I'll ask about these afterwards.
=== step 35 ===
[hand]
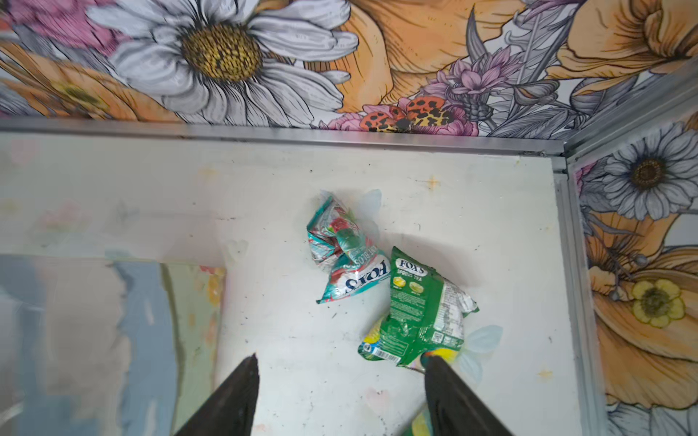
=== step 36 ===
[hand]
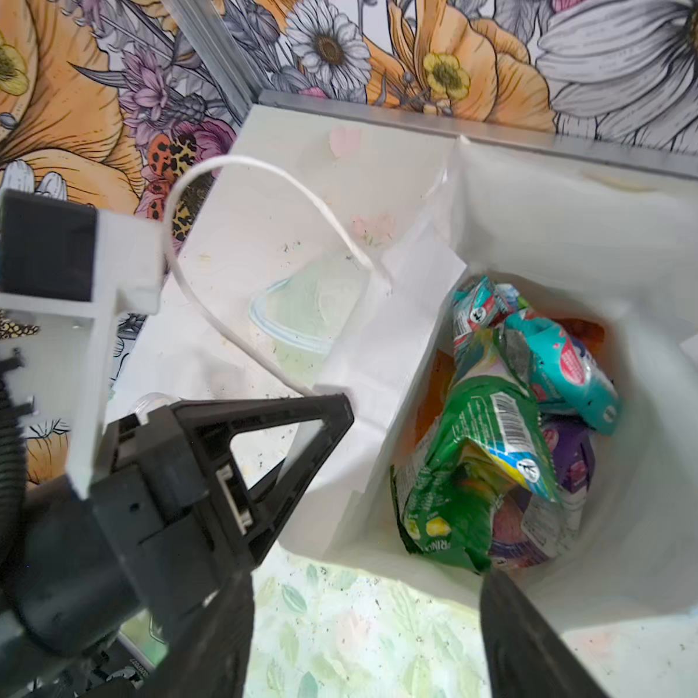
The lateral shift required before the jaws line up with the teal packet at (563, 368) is 12 centimeters to the right.
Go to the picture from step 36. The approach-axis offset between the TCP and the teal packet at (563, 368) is 15 centimeters.
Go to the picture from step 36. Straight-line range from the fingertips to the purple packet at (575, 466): 22 centimeters.
